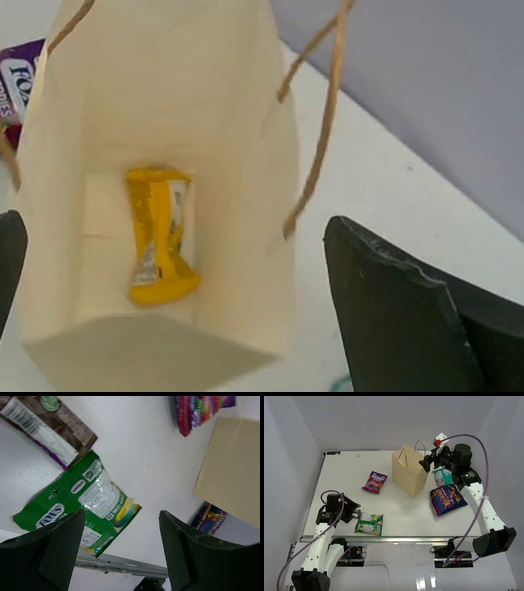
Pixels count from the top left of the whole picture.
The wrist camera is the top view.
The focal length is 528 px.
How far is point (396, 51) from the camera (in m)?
0.552
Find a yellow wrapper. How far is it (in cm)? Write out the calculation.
Position in the image: (160, 235)
Edges: (162, 167), (165, 302)
Size in pixels = sqrt((165 - 162)^2 + (302 - 167)^2) = 135 px
Real size ≈ 12.8 cm
Depth = focal length * real size / size in pixels = 528 * 12.8 / 135 = 50.1 cm
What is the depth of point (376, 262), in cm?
10.9
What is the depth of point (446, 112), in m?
0.552
